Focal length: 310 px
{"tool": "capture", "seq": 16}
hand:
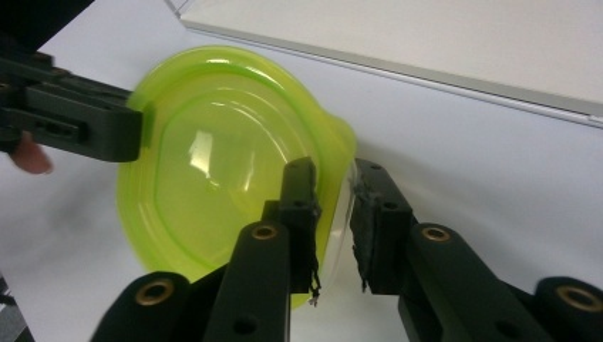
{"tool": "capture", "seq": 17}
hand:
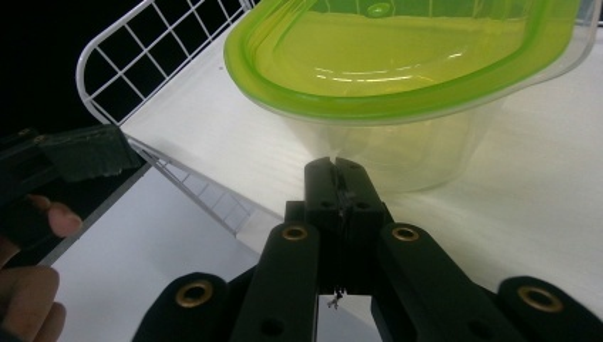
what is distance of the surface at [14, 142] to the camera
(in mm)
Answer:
149 millimeters
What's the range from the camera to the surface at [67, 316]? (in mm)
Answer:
383 millimeters
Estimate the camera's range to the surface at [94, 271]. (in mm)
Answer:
414 millimeters
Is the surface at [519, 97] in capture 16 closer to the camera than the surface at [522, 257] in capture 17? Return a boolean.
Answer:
false
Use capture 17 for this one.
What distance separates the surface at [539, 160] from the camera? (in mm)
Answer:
120 millimeters
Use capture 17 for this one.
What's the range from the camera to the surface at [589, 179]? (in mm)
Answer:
110 millimeters
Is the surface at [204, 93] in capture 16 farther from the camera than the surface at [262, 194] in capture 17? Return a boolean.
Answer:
false
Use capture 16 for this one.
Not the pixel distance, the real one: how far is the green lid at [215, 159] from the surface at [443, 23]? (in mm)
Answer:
167 millimeters
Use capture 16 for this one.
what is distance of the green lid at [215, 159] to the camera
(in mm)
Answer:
126 millimeters
